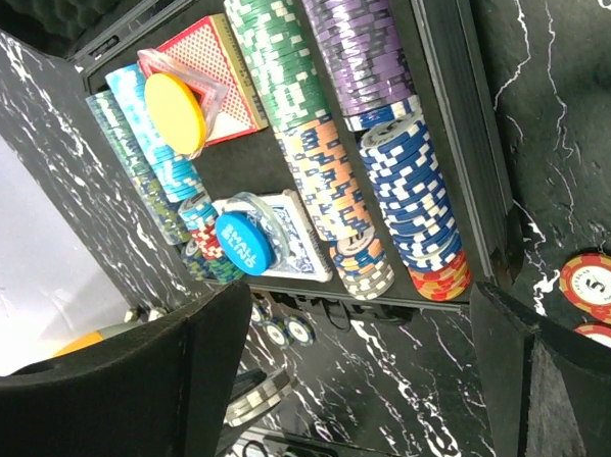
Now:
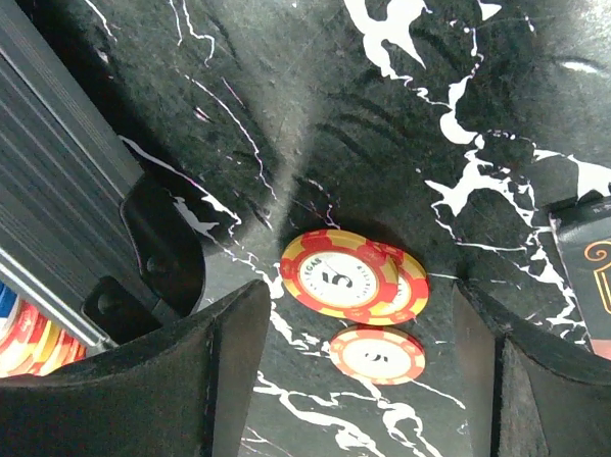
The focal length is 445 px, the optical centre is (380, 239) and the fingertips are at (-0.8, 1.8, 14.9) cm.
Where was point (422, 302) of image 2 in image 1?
out of view
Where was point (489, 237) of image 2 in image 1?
out of view
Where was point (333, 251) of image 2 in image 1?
[599, 266]
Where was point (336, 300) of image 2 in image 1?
[590, 298]
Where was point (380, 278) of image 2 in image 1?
out of view
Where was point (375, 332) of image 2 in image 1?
[606, 329]
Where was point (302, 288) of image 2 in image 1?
[570, 286]
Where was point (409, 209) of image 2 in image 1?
out of view
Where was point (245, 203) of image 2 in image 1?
[553, 230]
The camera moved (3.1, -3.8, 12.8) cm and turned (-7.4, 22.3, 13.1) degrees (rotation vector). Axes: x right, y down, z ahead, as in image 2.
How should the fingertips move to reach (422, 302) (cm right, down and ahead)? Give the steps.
Same point in image 1: out of view, so can't triangulate
Depth by eye ≈ 15.4 cm
Right of the camera = (x - centre x) · depth / focal length = (422 - 380) · 15.4 / 445 = 1.5 cm
Down from the camera = (y - centre y) · depth / focal length = (302 - 239) · 15.4 / 445 = 2.2 cm
From the fingertips = (right, down, depth) - fingertips = (1.5, 2.2, 15.4) - (-0.8, 1.8, 14.9) = (2.3, 0.4, 0.5) cm
Between the fingers? maybe
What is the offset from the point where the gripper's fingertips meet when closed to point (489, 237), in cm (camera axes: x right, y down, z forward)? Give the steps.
Same point in image 1: out of view, so can't triangulate
Depth by eye ≈ 13.5 cm
Right of the camera = (x - centre x) · depth / focal length = (489 - 380) · 13.5 / 445 = 3.3 cm
Down from the camera = (y - centre y) · depth / focal length = (237 - 239) · 13.5 / 445 = -0.1 cm
From the fingertips = (right, down, depth) - fingertips = (3.3, -0.1, 13.5) - (-0.8, 1.8, 14.9) = (4.1, -1.9, -1.4) cm
Between the fingers? no
